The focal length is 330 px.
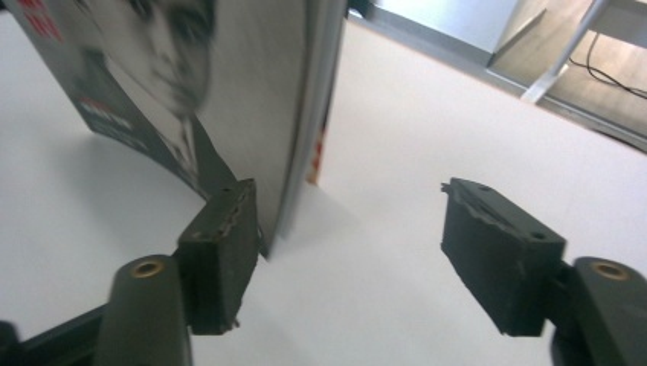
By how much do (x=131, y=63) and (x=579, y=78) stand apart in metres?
2.174

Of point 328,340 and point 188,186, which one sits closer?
point 328,340

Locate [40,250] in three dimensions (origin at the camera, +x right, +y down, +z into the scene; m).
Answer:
(-0.192, 0.046, 0.223)

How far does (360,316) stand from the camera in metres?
0.209

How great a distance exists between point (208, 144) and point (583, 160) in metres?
0.341

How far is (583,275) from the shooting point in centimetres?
6.1

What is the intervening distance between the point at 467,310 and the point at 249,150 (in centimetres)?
17.2

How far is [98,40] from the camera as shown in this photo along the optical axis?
20.5cm

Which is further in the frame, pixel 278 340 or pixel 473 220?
pixel 278 340

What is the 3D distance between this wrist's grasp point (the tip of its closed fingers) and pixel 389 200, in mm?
165

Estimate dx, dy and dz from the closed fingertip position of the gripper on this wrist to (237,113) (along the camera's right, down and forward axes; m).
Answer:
(-0.053, -0.042, 0.058)

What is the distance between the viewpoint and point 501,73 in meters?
1.686

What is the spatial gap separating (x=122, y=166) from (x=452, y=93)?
34.1 cm

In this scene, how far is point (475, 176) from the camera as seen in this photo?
0.967 feet

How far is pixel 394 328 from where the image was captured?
0.674 feet

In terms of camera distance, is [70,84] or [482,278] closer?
[482,278]

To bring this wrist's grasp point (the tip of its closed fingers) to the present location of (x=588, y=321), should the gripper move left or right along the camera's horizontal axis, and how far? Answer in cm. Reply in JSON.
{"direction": "right", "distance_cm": 3.5}

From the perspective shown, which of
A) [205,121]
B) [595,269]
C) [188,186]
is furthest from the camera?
[188,186]

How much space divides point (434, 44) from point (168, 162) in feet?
5.967

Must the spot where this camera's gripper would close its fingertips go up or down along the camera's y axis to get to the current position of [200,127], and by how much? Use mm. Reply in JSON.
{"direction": "up", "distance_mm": 40}

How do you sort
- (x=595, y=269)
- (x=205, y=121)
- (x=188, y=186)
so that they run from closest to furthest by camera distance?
(x=595, y=269) < (x=205, y=121) < (x=188, y=186)

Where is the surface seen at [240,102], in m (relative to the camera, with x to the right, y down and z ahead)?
(-0.041, -0.040, 0.165)

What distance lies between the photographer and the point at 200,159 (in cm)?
22.6

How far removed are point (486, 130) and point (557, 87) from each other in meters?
1.727

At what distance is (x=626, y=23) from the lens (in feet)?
4.578

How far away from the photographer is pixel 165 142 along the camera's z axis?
245 mm

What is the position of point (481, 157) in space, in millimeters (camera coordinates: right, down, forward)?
(149, -23, 311)
